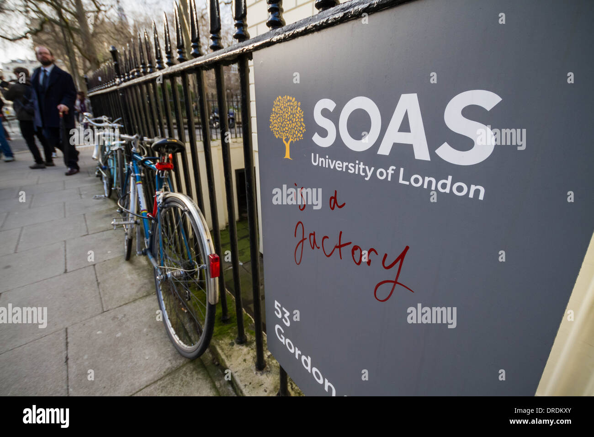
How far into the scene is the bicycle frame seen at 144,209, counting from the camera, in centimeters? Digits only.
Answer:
194
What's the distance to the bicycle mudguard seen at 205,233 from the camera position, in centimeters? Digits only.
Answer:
136
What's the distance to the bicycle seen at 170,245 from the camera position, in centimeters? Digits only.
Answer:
184
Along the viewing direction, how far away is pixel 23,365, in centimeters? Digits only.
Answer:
151
